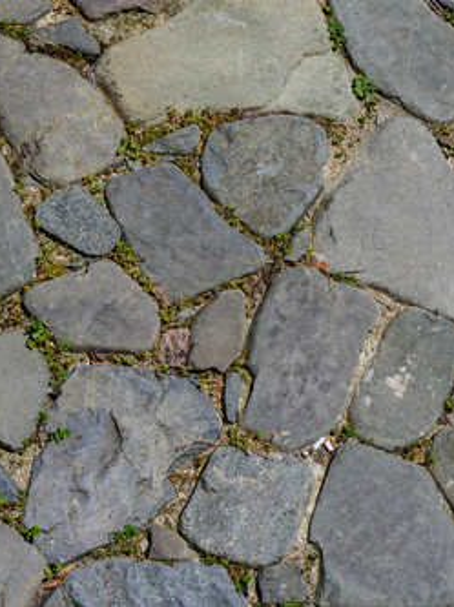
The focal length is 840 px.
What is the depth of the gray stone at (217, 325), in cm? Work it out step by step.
Opposite edges: (222, 291), (222, 371)
Actual span ~ 23.5 cm
Apparent span = 371 - 291 = 80 px
Distance from the camera = focal length * actual span / apparent span = 840 * 23.5 / 80 = 246.8 cm
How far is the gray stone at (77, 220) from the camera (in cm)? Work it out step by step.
Opposite edges: (50, 196), (108, 253)
Actual span ~ 24.1 cm
Apparent span = sqrt((108 - 50)**2 + (253 - 196)**2) = 81 px
Distance from the camera = focal length * actual span / apparent span = 840 * 24.1 / 81 = 249.9 cm
